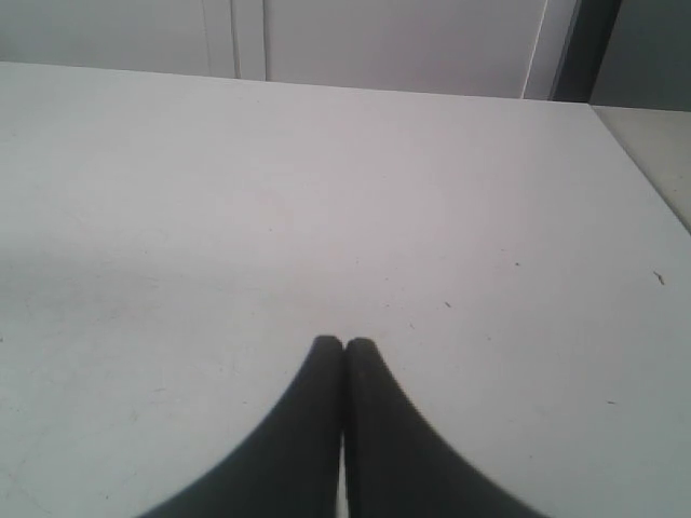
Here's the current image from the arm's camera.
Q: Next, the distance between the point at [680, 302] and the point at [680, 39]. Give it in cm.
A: 50.8
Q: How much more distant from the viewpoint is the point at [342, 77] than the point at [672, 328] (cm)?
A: 50.5
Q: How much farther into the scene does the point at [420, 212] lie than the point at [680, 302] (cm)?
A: 8.2
